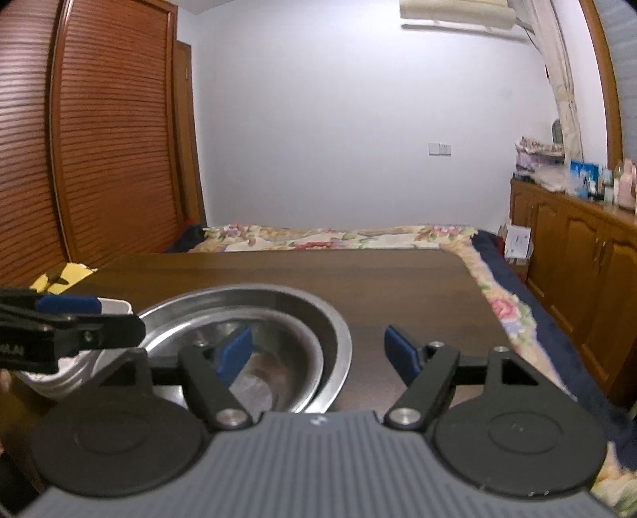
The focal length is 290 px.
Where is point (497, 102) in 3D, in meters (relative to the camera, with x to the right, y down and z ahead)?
(1.273, -1.154, 1.623)

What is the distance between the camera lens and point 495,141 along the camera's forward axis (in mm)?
1734

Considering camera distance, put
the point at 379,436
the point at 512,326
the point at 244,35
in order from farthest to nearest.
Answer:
the point at 244,35 → the point at 512,326 → the point at 379,436

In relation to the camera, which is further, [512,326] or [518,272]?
[518,272]

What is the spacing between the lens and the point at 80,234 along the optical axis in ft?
2.559

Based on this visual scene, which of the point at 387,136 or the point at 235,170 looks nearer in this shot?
the point at 387,136

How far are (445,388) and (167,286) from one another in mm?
402

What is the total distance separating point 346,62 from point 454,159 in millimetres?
1042

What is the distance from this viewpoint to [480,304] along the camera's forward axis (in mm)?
276

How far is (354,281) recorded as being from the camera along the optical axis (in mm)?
356

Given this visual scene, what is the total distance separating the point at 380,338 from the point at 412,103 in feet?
6.643

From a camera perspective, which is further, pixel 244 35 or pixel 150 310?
pixel 244 35

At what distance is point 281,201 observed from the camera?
223.7 cm

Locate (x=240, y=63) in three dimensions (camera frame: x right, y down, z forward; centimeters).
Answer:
(-64.5, -157.9, 189.6)

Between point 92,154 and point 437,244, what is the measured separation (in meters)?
1.445

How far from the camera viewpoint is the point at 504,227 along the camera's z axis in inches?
69.49

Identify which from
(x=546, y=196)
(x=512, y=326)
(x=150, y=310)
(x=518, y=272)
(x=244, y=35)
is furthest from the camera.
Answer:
(x=244, y=35)

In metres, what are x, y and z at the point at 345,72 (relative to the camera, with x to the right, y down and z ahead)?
(0.172, -1.353, 1.799)

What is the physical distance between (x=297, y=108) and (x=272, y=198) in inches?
28.29

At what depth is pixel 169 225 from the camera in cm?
130.2

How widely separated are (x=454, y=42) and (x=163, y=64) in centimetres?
191.5

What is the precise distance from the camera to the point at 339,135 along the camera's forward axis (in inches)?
77.85

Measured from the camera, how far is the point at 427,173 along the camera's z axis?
1.940 meters
